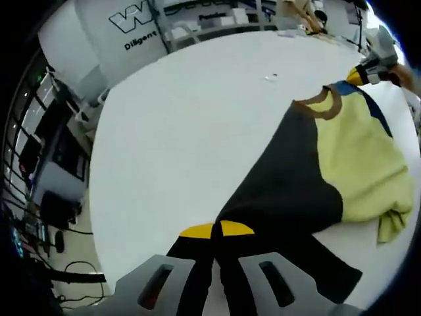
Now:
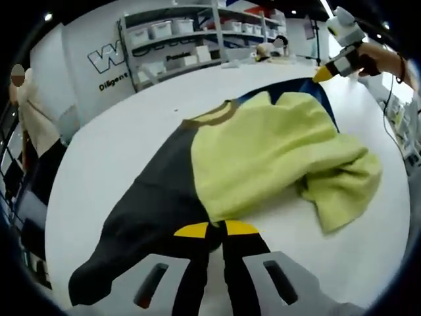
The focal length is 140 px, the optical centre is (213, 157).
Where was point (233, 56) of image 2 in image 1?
[281, 24]
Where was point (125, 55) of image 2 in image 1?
[153, 14]
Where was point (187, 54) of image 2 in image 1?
[221, 15]
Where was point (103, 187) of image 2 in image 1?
[226, 159]
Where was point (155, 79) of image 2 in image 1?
[195, 36]
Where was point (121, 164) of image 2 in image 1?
[241, 128]
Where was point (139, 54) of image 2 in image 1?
[169, 12]
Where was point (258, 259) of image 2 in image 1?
on the gripper
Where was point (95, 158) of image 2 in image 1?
[176, 117]
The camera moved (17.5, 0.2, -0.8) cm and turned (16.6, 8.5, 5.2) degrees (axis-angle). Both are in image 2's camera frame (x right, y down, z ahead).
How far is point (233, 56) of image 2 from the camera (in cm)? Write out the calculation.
Match in image 1: (281, 24)
Lens distortion: too large to triangulate
Estimated depth ~ 101.4 cm
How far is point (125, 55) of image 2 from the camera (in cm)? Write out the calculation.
Match in image 1: (153, 14)
Lens distortion: too large to triangulate
Estimated depth ~ 144.4 cm
